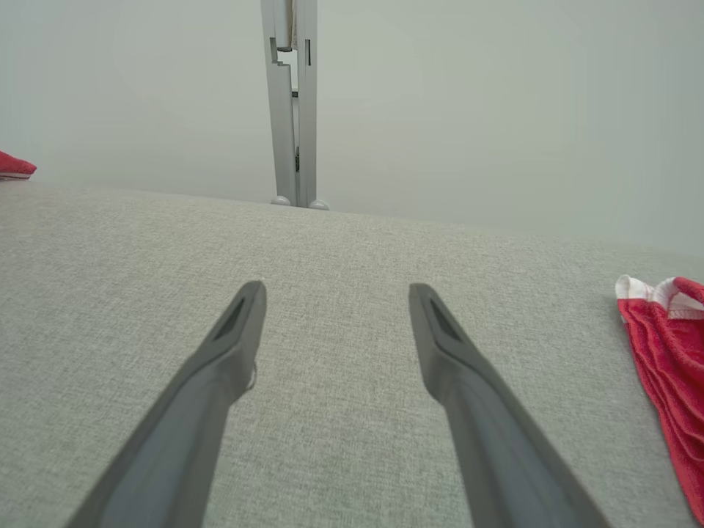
Input: In this photo, does the point at (x=57, y=419) lie less than 9 centimetres from the point the shot was taken from?
Output: no
Input: How far off is the point at (x=611, y=405) from whoever took this picture? Round it. Write numbers in words.
Output: twenty centimetres
Input: Of the point at (x=595, y=257) and the point at (x=682, y=335), which is a longer way from the camera?
Output: the point at (x=595, y=257)
